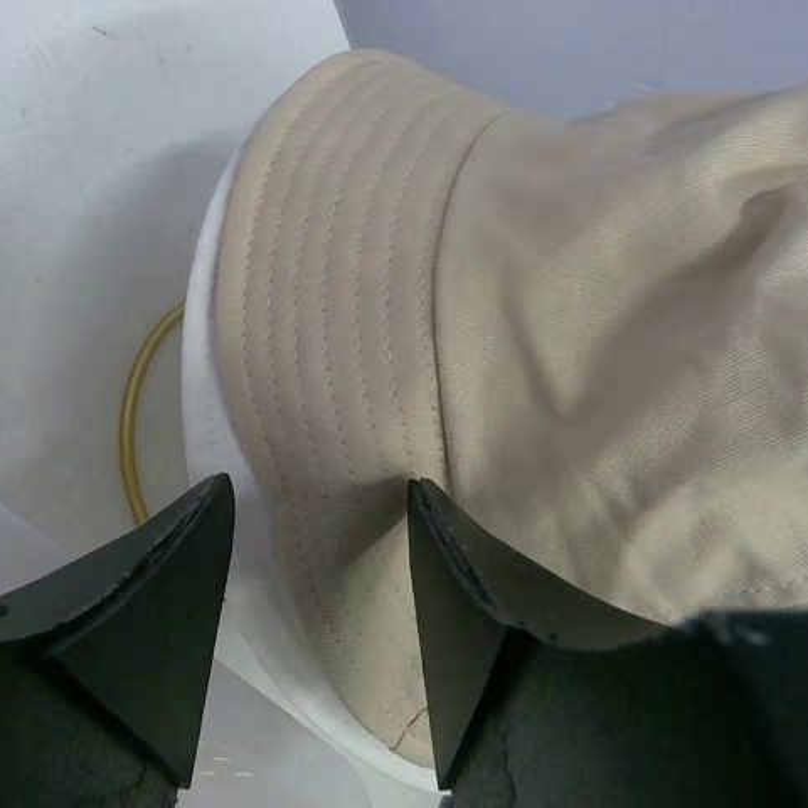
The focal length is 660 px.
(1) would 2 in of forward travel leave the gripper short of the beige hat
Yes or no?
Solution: No.
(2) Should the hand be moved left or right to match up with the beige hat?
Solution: Right.
